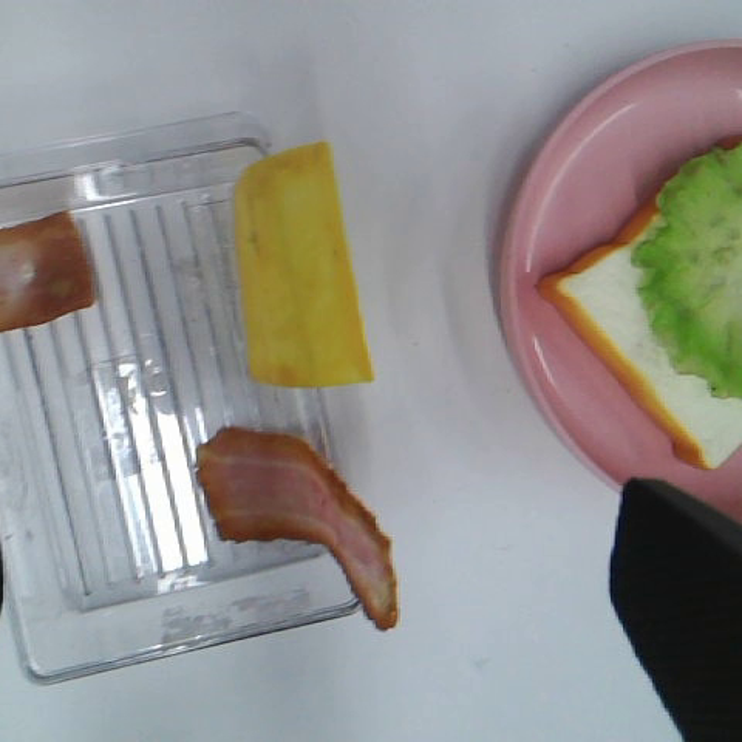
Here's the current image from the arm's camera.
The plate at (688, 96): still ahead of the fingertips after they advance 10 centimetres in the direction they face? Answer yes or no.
yes
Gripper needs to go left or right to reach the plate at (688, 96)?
Right for the plate at (688, 96).
